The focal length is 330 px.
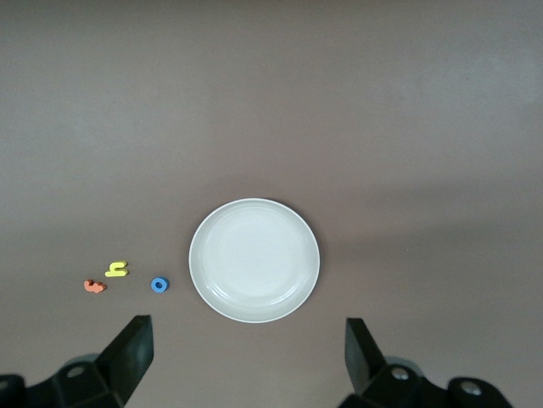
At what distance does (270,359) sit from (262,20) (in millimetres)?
530

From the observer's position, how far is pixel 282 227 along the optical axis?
1.665 feet

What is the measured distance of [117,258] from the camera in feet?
1.728

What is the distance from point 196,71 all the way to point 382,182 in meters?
0.319

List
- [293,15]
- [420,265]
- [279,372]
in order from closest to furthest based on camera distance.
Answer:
[293,15] → [420,265] → [279,372]

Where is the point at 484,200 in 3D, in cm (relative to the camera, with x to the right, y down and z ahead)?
(32.2, -0.8, 49.8)

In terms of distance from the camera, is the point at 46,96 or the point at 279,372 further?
the point at 279,372

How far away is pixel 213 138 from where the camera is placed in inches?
19.26

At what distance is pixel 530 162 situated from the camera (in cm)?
48.7

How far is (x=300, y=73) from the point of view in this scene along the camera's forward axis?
1.543ft

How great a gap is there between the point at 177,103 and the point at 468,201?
46.2 cm

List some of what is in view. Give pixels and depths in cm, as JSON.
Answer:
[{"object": "beige plate", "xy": [254, 259], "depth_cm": 51.9}]

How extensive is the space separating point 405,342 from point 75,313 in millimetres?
554

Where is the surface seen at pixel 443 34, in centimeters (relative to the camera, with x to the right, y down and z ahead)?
(23.9, -24.0, 45.7)

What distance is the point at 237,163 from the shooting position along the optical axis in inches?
19.50

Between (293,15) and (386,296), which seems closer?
(293,15)

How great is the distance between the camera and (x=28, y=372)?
57.0cm

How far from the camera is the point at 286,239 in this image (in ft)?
1.678
